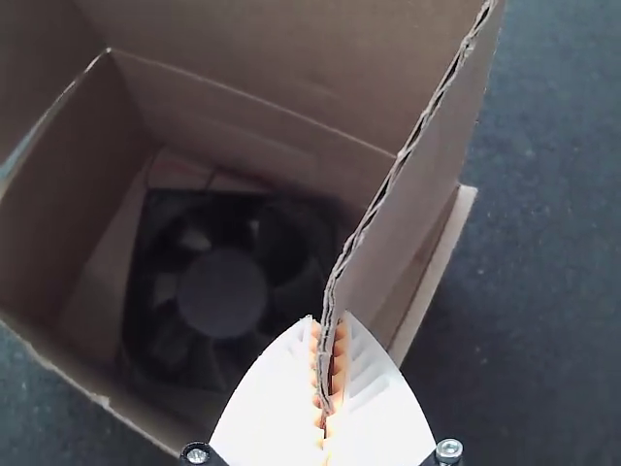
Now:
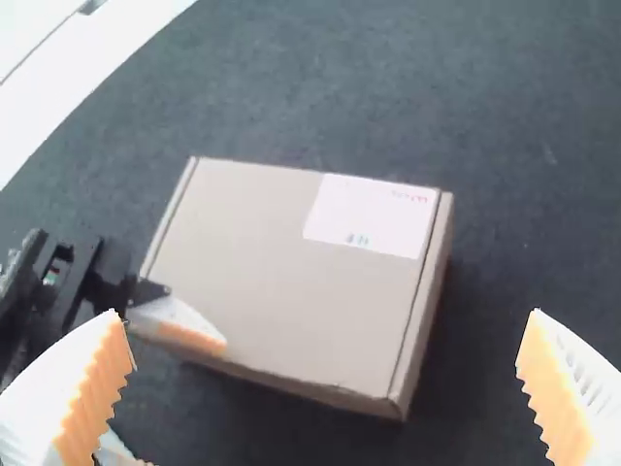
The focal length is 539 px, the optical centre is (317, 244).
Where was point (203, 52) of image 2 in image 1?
out of view
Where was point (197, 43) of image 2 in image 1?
out of view
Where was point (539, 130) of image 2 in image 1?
[517, 110]
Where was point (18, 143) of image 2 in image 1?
out of view
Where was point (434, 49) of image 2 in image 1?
out of view
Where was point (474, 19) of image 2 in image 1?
out of view
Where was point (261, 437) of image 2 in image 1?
out of view
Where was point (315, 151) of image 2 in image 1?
hidden
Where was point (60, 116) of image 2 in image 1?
out of view
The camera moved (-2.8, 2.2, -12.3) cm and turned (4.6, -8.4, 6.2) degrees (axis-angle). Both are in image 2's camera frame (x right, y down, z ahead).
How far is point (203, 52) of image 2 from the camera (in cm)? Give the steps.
Same point in image 1: out of view, so can't triangulate
Depth ~ 55.4 cm
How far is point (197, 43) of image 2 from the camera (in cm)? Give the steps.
Same point in image 1: out of view, so can't triangulate
Depth ~ 56.7 cm
